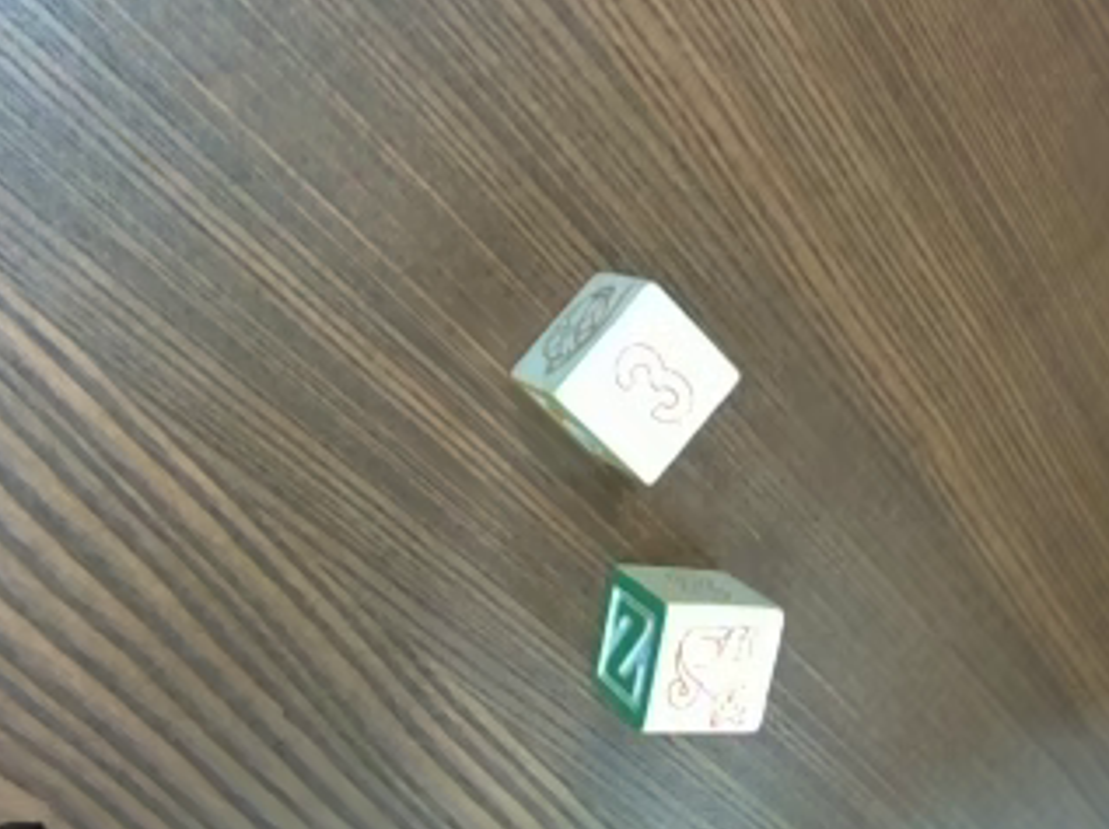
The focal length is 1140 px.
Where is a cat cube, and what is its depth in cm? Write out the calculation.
Location: (624, 369)
Endpoints: (563, 316), (695, 431)
Size in the image = sqrt((695 - 563)^2 + (431 - 316)^2) = 175 px
Actual size ≈ 3.6 cm
Distance = focal length * actual size / size in the image = 1140 * 3.6 / 175 = 23.5 cm
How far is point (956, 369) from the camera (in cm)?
29.5
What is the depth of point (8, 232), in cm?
20.1
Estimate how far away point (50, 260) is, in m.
0.205
